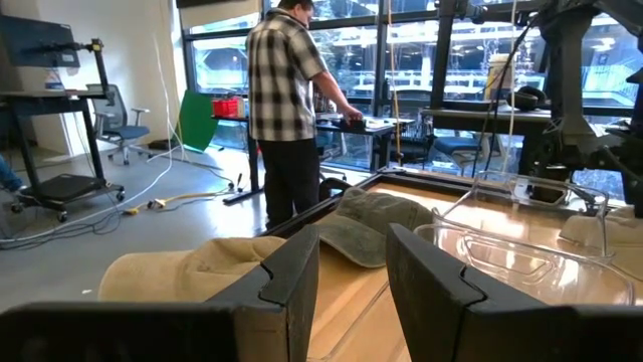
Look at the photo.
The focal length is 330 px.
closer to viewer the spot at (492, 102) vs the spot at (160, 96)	The spot at (492, 102).
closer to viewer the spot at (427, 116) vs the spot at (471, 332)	The spot at (471, 332).
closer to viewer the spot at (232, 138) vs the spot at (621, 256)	The spot at (621, 256).
